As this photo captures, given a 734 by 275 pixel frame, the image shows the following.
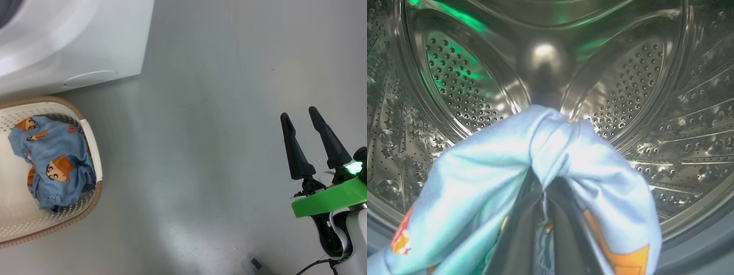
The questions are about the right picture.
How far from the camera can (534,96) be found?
33.7 centimetres

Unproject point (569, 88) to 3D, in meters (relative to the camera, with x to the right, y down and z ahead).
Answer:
(0.033, -0.089, 0.343)

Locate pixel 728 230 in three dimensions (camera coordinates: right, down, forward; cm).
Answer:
(11.0, 5.7, 10.8)

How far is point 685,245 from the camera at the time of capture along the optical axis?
124 mm

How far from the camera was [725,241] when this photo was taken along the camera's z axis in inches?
4.17

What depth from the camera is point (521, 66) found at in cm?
31.5

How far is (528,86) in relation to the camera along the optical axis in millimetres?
329

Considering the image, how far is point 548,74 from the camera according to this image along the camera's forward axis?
0.32 meters

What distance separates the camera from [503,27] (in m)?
0.28

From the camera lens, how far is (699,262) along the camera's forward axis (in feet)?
0.36

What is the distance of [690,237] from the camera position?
12.4 cm

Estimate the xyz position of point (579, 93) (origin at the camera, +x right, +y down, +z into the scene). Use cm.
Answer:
(5.2, -8.0, 35.2)
